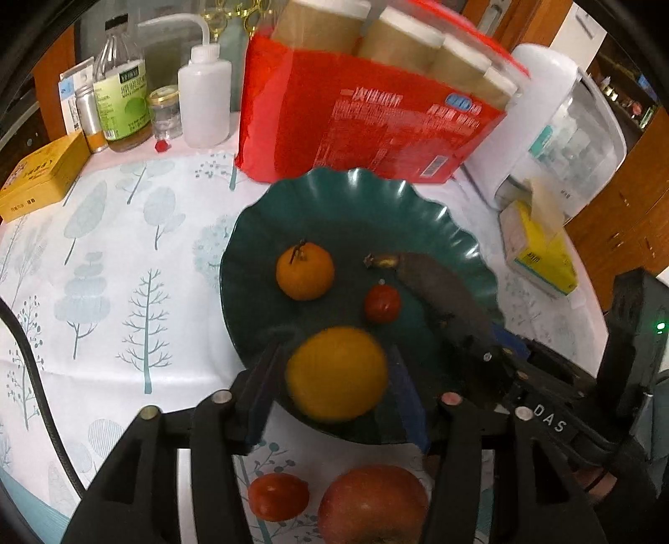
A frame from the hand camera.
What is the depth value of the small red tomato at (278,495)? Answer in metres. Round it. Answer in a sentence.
The camera is separated from the small red tomato at (278,495) by 0.11 metres.
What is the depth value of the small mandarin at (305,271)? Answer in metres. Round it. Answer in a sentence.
The camera is separated from the small mandarin at (305,271) by 0.17 metres.
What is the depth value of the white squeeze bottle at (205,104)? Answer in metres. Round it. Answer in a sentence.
The camera is separated from the white squeeze bottle at (205,104) by 0.21 metres.
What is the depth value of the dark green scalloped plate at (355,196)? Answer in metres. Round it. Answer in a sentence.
The camera is separated from the dark green scalloped plate at (355,196) by 0.25 metres.
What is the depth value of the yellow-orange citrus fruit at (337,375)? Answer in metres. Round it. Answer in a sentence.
The camera is separated from the yellow-orange citrus fruit at (337,375) by 0.10 metres.
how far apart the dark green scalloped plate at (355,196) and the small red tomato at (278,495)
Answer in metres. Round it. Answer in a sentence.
Taking depth into account, the dark green scalloped plate at (355,196) and the small red tomato at (278,495) are 0.26 metres apart.
